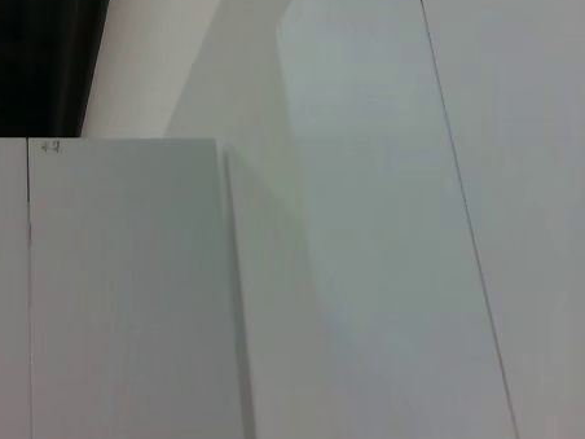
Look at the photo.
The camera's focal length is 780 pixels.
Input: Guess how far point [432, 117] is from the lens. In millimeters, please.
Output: Point [432, 117] sits about 699 mm away.
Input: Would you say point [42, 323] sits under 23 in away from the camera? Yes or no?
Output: no
